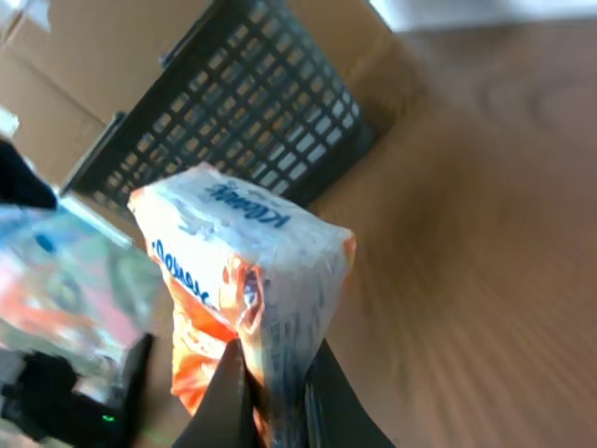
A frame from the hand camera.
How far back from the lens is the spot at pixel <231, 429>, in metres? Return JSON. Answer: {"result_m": 0.056}
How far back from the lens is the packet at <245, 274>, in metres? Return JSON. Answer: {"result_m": 0.074}
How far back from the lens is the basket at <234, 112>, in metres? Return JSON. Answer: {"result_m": 0.523}
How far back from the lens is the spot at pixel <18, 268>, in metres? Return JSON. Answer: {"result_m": 1.077}
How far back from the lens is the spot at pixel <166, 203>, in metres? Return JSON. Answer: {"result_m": 0.096}
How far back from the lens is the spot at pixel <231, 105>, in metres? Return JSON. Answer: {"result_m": 0.518}
